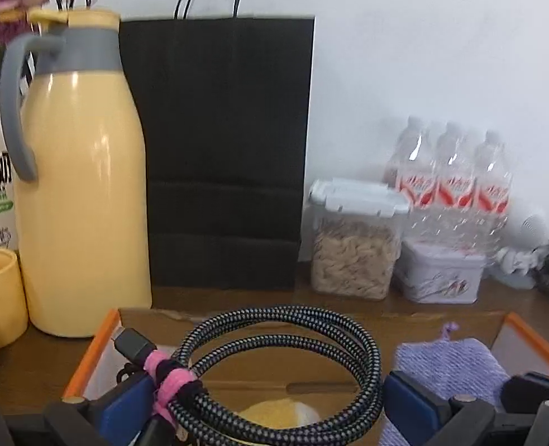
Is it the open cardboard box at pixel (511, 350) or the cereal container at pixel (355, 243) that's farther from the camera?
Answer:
The cereal container.
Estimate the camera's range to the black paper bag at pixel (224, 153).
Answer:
47.6 cm.
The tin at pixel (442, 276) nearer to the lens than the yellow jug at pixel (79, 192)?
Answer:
No.
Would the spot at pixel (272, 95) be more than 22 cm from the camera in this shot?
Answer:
Yes.
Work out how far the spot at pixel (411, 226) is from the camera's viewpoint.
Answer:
55.7 cm.
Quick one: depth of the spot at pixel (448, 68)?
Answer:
55.7 cm.
